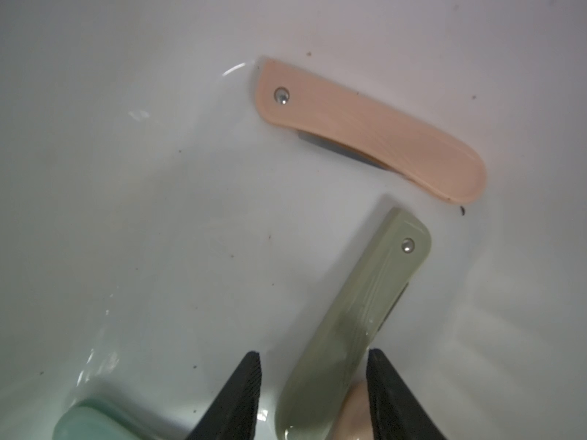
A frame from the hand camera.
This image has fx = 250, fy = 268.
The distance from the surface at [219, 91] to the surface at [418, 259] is 4 inches.
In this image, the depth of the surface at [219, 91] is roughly 4 inches.
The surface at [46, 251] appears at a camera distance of 4 inches.
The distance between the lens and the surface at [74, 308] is 4 inches.
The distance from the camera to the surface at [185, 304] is 4 inches.
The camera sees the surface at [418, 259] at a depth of 4 inches.
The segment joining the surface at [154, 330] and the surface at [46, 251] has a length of 2 inches.
